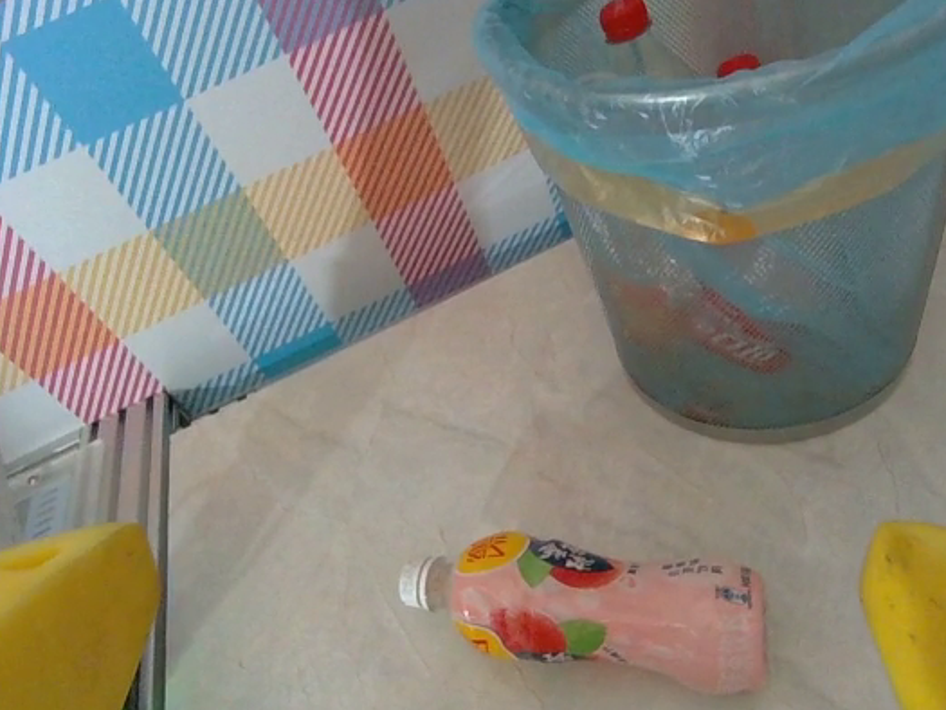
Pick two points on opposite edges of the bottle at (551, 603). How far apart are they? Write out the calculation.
Real size ≈ 20.5 cm
Edge pixels: (400, 581), (765, 634)
Apparent size = √((765 − 400)² + (634 − 581)²) = 369 px
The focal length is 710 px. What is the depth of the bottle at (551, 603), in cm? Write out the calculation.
Depth = focal length × real size / apparent size = 710 × 20.5 / 369 = 39.4 cm
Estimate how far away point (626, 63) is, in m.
0.453
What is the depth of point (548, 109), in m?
0.327
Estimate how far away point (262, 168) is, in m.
0.612
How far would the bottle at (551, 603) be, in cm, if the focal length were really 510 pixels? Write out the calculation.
Depth = focal length × real size / apparent size = 510 × 20.5 / 369 = 28.3 cm
